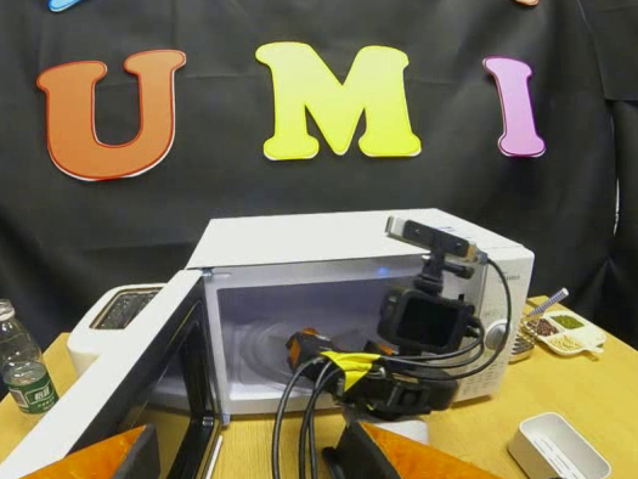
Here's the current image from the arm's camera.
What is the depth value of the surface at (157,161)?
Somewhere near 0.675 meters.
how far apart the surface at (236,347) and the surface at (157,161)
They're about 0.418 meters apart.
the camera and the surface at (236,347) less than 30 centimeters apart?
no
